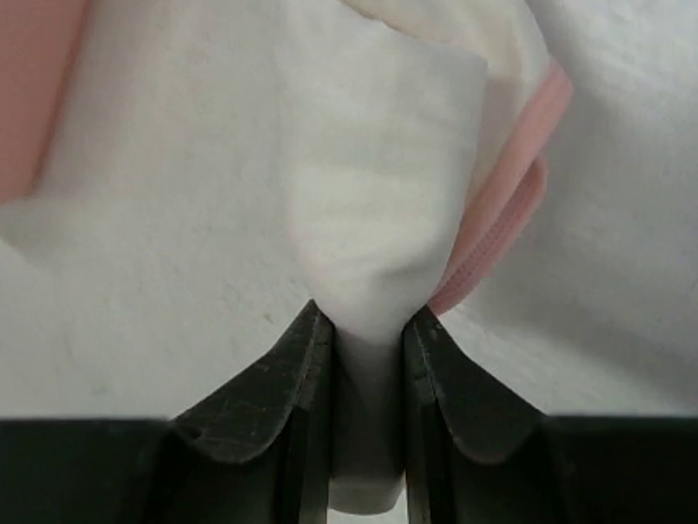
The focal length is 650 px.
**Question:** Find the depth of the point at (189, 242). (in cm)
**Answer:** The camera is 25.9 cm from the point at (189, 242).

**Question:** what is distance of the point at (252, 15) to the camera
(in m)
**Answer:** The depth is 0.226 m.

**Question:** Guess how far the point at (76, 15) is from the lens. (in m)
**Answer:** That's 0.253 m.

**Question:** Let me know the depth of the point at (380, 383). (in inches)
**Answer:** Roughly 5.0 in from the viewpoint.

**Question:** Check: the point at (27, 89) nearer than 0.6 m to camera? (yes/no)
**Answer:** Yes.

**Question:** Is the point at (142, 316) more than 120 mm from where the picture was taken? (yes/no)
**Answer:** Yes.

